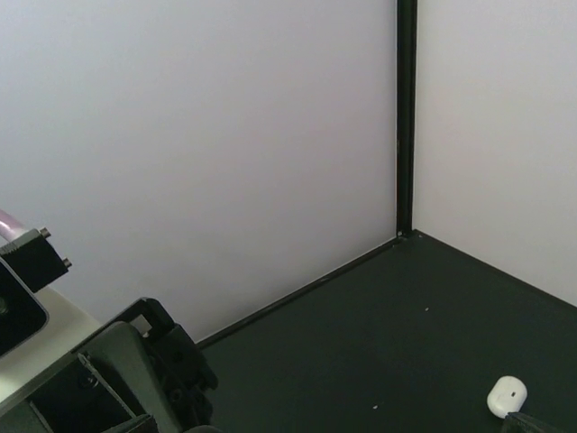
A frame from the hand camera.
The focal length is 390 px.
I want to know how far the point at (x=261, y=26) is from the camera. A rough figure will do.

636 mm

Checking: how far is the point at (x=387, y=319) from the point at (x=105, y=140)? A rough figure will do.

545 mm

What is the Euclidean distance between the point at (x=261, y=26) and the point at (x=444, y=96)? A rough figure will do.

384 mm

